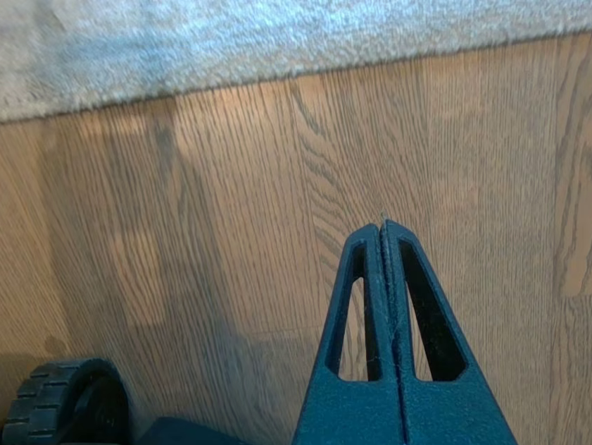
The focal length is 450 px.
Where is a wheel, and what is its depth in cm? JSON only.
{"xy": [68, 406], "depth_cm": 45.2}
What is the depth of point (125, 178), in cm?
47.0
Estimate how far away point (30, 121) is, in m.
0.453
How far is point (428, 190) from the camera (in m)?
0.463
